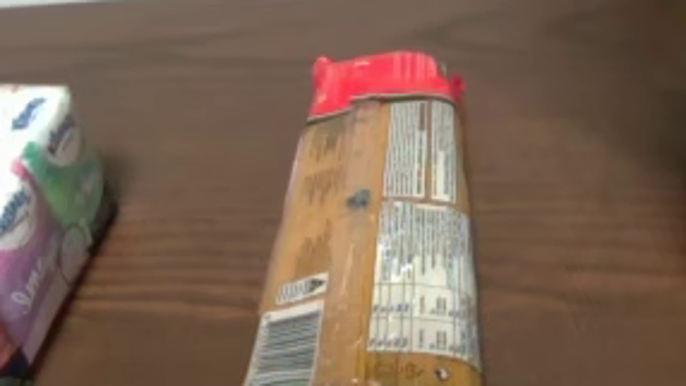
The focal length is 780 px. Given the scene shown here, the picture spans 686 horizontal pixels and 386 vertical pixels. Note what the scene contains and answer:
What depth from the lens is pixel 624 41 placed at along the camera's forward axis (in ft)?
1.606

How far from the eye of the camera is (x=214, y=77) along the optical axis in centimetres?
52.5

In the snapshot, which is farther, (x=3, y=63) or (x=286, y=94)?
(x=3, y=63)

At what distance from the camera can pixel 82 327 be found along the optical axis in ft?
1.170

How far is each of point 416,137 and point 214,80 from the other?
0.652ft

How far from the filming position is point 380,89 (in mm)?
412

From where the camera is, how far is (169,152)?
0.462 m

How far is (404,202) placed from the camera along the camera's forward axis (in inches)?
13.34

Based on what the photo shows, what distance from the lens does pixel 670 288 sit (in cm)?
32.0

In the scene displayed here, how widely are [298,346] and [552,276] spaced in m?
0.119

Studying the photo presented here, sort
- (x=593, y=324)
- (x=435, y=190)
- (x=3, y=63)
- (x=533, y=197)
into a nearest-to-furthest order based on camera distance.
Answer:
(x=593, y=324) < (x=435, y=190) < (x=533, y=197) < (x=3, y=63)

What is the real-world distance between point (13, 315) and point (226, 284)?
0.288 feet

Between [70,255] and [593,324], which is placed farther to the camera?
[70,255]

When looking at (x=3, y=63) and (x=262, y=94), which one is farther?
(x=3, y=63)

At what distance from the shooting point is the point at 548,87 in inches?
18.09

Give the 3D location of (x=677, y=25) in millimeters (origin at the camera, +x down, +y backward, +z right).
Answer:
(-112, -497, 224)

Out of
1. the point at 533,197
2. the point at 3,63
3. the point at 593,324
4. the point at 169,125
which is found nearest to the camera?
the point at 593,324

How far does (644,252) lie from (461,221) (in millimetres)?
84

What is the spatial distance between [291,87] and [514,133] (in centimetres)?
15.2

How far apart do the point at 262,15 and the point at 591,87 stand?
10.38 inches

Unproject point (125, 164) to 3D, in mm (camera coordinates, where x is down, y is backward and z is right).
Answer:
(-17, -457, -122)

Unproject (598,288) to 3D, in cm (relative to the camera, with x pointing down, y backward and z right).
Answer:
(4.1, -32.7, 10.9)

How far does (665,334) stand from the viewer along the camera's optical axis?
303mm
